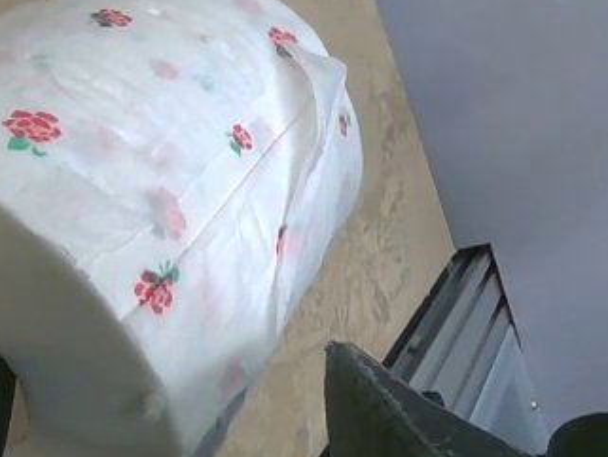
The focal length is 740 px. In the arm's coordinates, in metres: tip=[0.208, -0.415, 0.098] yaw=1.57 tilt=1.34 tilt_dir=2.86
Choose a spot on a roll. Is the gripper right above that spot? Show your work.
Roll: at (107, 186)
Where the gripper would land: (168, 363)
Gap right in the picture ≈ -0.037 m
Gap up in the picture ≈ 0.019 m
Picture right, in the arm's axes = (cos(yaw), sin(yaw)) = (cos(1.57), sin(1.57)) = (0.001, 1.000)
Picture up, in the arm's axes = (-sin(yaw), cos(yaw)) = (-1.000, 0.001)
Move = gap right * picture right + gap up * picture up = -0.037 * (0.001, 1.000) + 0.019 * (-1.000, 0.001) = (-0.019, -0.037) m
Goal = tip + move = (0.208, -0.415) + (-0.019, -0.037) = (0.189, -0.452) m
Distance to move = sqrt((-0.019)^2 + (-0.037)^2) = 0.042 m
Lined up (within 0.02 m)? 0.042 >= 0.02, so no
